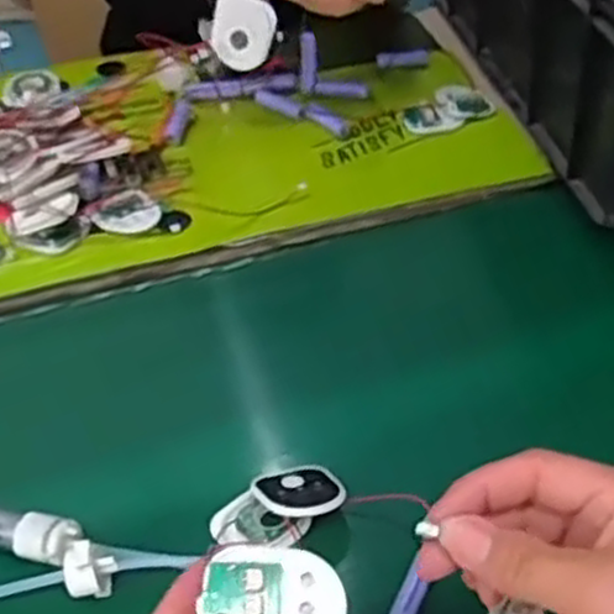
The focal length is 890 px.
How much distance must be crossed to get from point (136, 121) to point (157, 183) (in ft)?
0.307

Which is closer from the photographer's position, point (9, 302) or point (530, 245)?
point (9, 302)

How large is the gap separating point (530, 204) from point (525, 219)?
1.4cm

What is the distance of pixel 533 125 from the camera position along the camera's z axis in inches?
33.36

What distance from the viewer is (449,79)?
91.5 centimetres

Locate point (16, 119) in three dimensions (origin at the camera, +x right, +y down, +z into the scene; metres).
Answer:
(-0.253, -0.161, 0.876)

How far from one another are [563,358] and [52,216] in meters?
0.457

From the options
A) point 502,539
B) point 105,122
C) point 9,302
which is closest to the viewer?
point 502,539

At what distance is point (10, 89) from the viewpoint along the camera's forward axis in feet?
3.102

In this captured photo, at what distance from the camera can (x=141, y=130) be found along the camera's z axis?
868 mm

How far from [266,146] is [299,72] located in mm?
117

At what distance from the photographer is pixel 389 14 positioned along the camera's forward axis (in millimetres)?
943

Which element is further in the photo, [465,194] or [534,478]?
[465,194]

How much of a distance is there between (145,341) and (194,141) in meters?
0.188

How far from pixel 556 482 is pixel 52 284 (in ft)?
1.634

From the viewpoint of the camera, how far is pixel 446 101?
882 millimetres

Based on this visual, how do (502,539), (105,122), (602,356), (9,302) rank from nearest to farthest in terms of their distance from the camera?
1. (502,539)
2. (9,302)
3. (602,356)
4. (105,122)

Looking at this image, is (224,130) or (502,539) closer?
(502,539)

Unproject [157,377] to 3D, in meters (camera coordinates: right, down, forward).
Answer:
(-0.141, 0.070, 0.885)

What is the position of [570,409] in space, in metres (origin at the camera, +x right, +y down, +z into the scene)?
(0.252, 0.097, 0.830)

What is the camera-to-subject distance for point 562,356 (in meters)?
0.823

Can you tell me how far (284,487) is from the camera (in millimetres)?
535

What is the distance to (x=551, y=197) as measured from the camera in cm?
78.7
